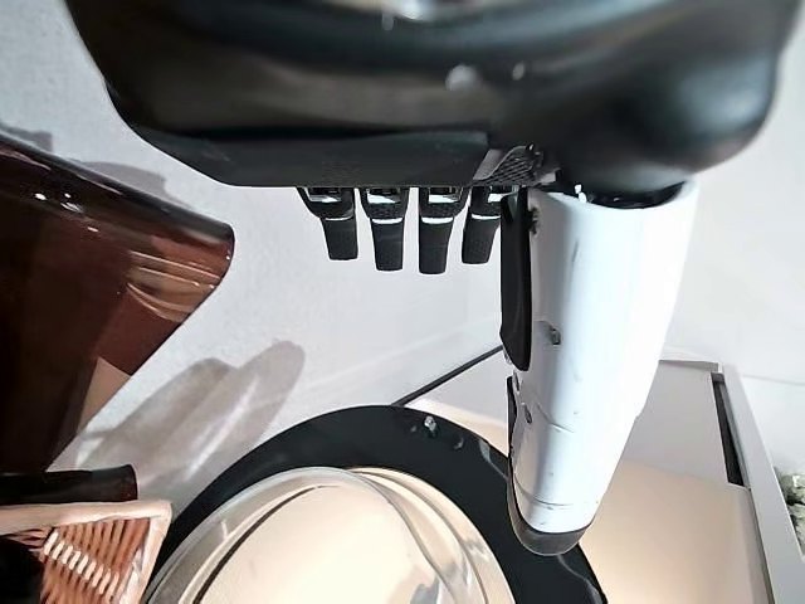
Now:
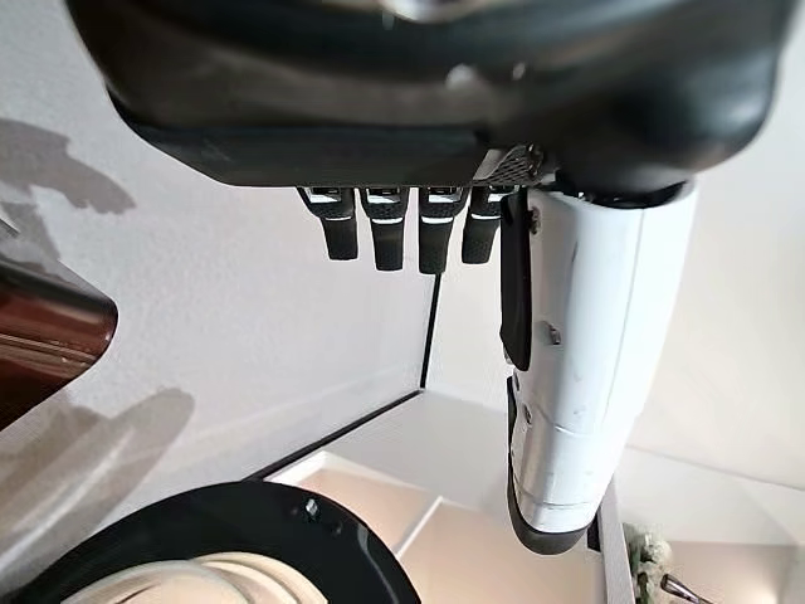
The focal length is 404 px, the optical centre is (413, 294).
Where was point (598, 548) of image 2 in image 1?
[741, 483]
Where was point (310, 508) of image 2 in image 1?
[428, 424]
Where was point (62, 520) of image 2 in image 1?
[212, 457]
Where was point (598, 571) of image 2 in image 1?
[744, 506]
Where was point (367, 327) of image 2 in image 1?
[454, 279]
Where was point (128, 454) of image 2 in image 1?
[257, 401]
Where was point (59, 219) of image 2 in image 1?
[170, 188]
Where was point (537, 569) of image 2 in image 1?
[666, 503]
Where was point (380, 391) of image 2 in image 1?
[473, 343]
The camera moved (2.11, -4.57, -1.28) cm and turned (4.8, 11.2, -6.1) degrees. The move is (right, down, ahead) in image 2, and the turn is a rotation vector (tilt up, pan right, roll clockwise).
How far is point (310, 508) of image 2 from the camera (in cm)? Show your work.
Match in image 1: (428, 424)
Lens distortion: small
Without the rotation = (428, 424) rotated by (-4.8, -11.2, 6.1) degrees = (331, 461)
Disparity in y = 461 - 508 = -47 px
Pixels from centre = 461 - 294 = 167 px
Depth = (focal length · move down - pixels from centre · move ahead) / disparity = (404 · (-4.57) - 167 · (-1.28)) / (-47) = (-1846.28 - (-213.76)) / (-47) = -1632.52 / (-47) = 34.7 cm
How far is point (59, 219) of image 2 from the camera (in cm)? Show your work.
Match in image 1: (170, 188)
Lens distortion: small
Without the rotation = (170, 188) rotated by (-4.8, -11.2, 6.1) degrees = (68, 178)
Disparity in y = 178 - 219 = -41 px
Pixels from centre = 178 - 294 = -116 px
Depth = (focal length · move down - pixels from centre · move ahead) / disparity = (404 · (-4.57) - (-116) · (-1.28)) / (-41) = (-1846.28 - 148.48) / (-41) = -1994.76 / (-41) = 48.7 cm
